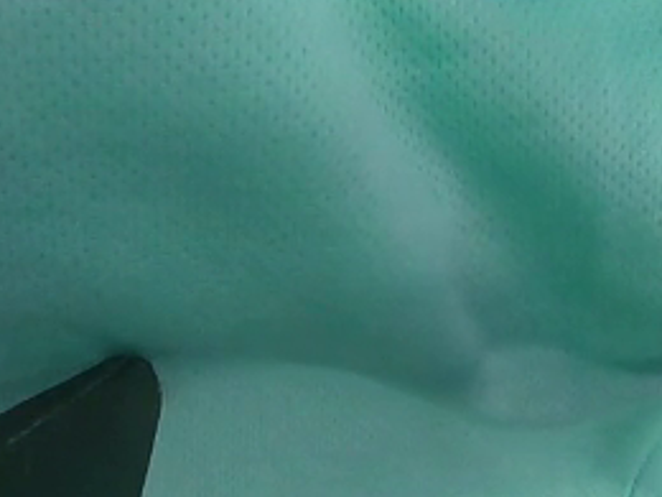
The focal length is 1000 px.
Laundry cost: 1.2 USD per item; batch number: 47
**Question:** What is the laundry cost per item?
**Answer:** 1.2 USD

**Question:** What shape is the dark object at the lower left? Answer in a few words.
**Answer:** A wedge with a rounded tip

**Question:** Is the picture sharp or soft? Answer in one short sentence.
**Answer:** The picture is rather soft and blurry.

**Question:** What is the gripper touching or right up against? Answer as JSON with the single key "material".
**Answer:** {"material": "green fabric"}

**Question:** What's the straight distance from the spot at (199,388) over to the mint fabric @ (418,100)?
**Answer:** 54 millimetres

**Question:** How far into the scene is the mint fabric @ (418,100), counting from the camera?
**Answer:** 137 millimetres

